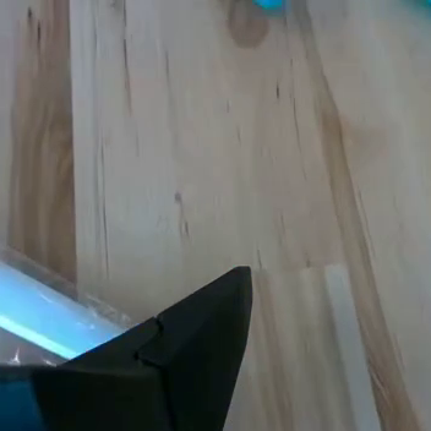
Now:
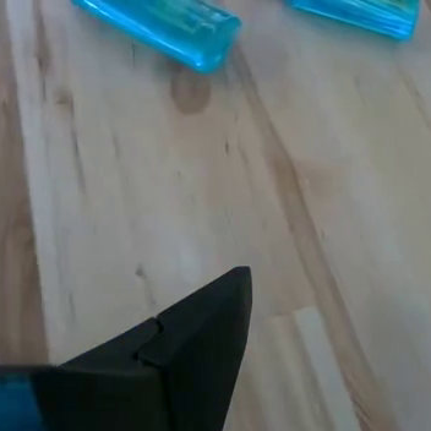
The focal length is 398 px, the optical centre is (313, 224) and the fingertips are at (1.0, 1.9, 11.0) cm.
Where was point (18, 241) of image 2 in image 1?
[55, 141]
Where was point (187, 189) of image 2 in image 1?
[234, 124]
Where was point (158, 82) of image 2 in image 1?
[215, 7]
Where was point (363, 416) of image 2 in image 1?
[376, 381]
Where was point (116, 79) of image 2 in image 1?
out of view
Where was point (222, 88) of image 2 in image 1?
[279, 27]
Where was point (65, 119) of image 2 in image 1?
[117, 23]
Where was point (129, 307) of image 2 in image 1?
[162, 232]
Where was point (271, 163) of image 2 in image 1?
[319, 116]
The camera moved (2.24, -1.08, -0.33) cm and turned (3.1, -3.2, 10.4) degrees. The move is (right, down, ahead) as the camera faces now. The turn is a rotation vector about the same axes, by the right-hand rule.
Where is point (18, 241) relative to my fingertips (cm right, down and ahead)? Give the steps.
Match in image 1: (55, 141)
Lens distortion: small
Corrected for the turn = (55, 141) rotated by (-3.1, 3.2, -10.4) degrees = (79, 209)
Disparity in x = 79 − 18 = 61 px
Pixels from centre = 79 − 313 = -234 px
Depth = (focal length × move right − pixels from centre × move ahead) / disparity = (398 × 2.24 − (-234) × (-0.33)) / 61 = (891.52 − 77.22) / 61 = 814.3 / 61 = 13.3 cm
Right of the camera ≈ -10.0 cm
Down from the camera ≈ 0.6 cm
Offset = (right, down, depth) − fingertips = (-10.0, 0.6, 13.3) − (1.0, 1.9, 11.0) = (-11.0, -1.3, 2.3) cm
Would closing now pinch that exact spot? no
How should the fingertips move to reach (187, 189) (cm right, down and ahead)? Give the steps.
Match in image 1: (234, 124)
Lens distortion: small
Corrected for the turn = (234, 124) rotated by (-3.1, 3.2, -10.4) degrees = (243, 161)
Disparity in x = 243 − 187 = 56 px
Pixels from centre = 243 − 313 = -70 px
Depth = (focal length × move right − pixels from centre × move ahead) / disparity = (398 × 2.24 − (-70) × (-0.33)) / 56 = (891.52 − 23.1) / 56 = 868.42 / 56 = 15.5 cm
Right of the camera = (x − centre x) × depth / focal length = (187 − 313) × 15.5 / 398 = -4.9 cm
Down from the camera = (y − centre y) × depth / focal length = (189 − 224) × 15.5 / 398 = -1.4 cm
Offset = (right, down, depth) − fingertips = (-4.9, -1.4, 15.5) − (1.0, 1.9, 11.0) = (-5.9, -3.3, 4.5) cm
Would closing now pinch that exact spot? no
